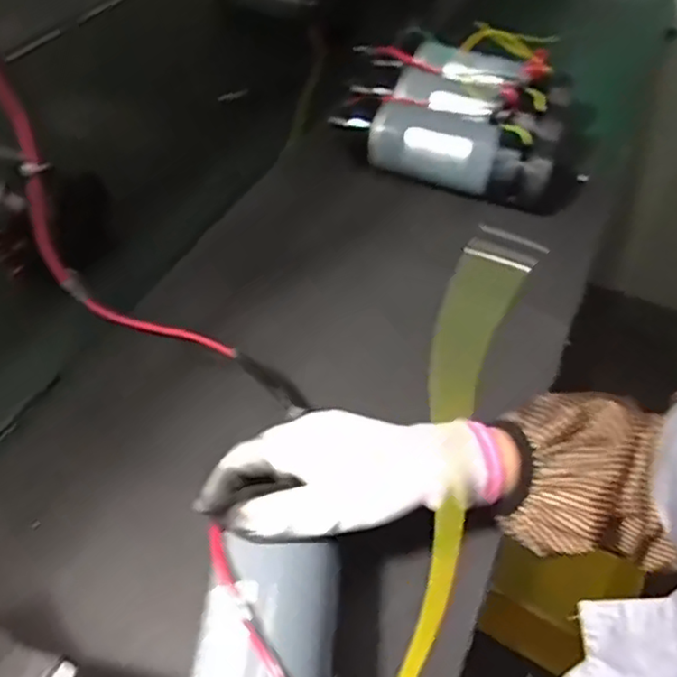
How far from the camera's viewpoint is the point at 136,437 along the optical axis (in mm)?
491

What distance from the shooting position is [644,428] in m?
0.41

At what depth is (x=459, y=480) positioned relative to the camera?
0.39 metres

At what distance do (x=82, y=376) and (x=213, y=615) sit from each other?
23.8 cm

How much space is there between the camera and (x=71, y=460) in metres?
0.48

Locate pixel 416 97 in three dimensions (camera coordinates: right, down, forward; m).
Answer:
(0.086, -0.266, 0.734)

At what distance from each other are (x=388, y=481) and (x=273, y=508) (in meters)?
0.07

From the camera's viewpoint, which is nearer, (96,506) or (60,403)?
(96,506)

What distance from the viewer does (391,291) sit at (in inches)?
29.61

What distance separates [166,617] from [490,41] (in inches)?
29.12

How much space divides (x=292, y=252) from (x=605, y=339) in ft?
3.15

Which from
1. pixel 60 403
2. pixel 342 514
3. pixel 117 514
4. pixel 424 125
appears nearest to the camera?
pixel 342 514

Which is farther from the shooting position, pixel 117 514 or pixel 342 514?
pixel 117 514

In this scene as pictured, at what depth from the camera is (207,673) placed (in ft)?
1.11

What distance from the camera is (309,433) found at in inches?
16.61

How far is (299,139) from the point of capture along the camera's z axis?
727 millimetres

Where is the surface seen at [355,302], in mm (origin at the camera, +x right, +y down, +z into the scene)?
(20, -42, 782)

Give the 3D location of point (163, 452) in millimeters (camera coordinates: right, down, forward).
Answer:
(-124, 81, 482)

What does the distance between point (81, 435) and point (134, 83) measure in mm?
602

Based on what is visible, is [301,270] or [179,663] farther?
[301,270]

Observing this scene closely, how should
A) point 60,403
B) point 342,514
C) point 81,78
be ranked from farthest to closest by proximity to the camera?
point 81,78
point 60,403
point 342,514

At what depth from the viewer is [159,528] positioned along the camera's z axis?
1.469ft

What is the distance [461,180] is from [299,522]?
1.392 ft
